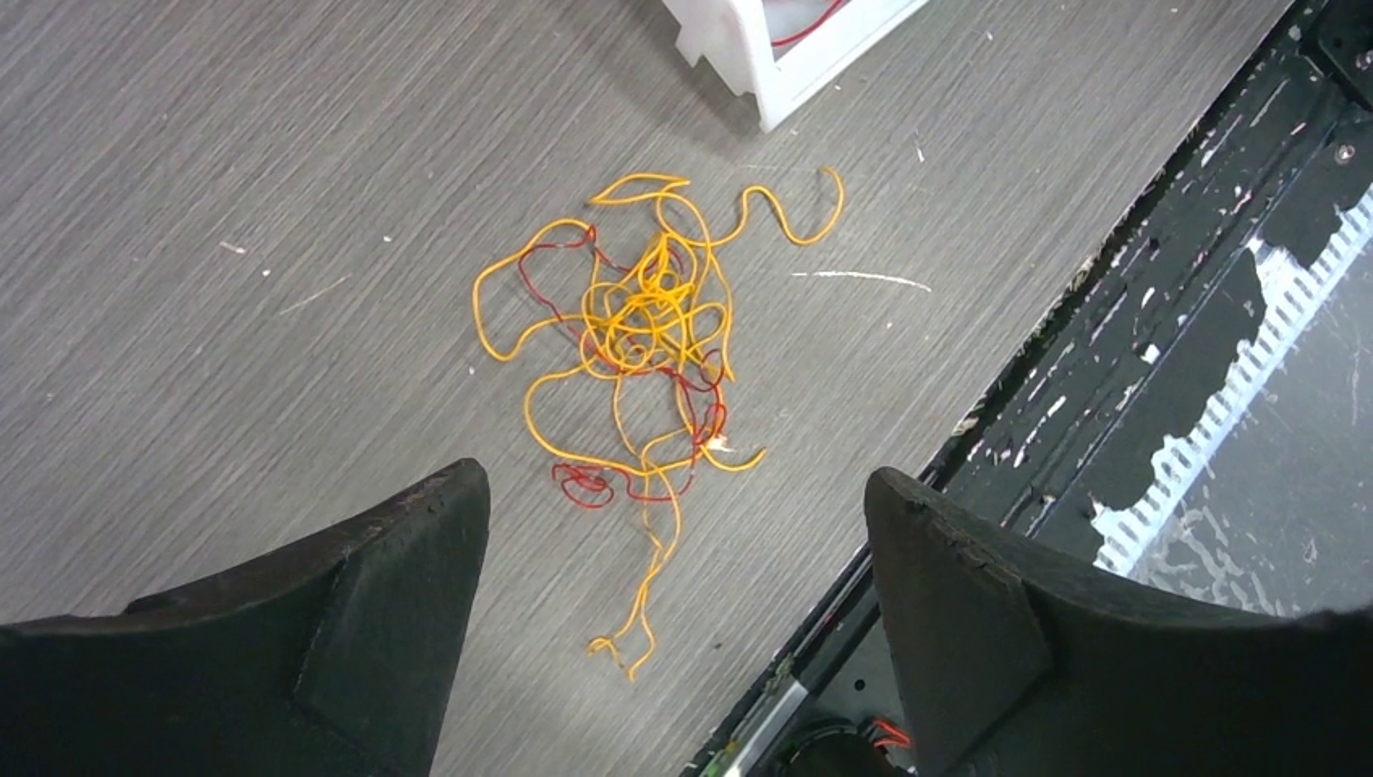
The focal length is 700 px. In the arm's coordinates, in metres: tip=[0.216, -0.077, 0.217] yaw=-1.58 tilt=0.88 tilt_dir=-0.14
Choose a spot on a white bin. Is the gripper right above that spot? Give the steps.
White bin: pixel (755, 60)
Spot straight below the gripper: (615, 426)
Error right in the image ≈ 0.056 m
Error up in the image ≈ 0.160 m
Image right, in the arm's axes = (cos(yaw), sin(yaw)) = (cos(-1.58), sin(-1.58)) = (-0.009, -1.000)
Image up, in the arm's axes = (-sin(yaw), cos(yaw)) = (1.000, -0.009)
Move = error right × image right + error up × image up = 0.056 × (-0.009, -1.000) + 0.160 × (1.000, -0.009) = (0.159, -0.057) m
New position = tip + move = (0.216, -0.077) + (0.159, -0.057) = (0.375, -0.134) m
Length of the move = √(0.159² + (-0.057)²) = 0.169 m
Lined up (within 0.02 m)? 0.169 ≥ 0.02, so no
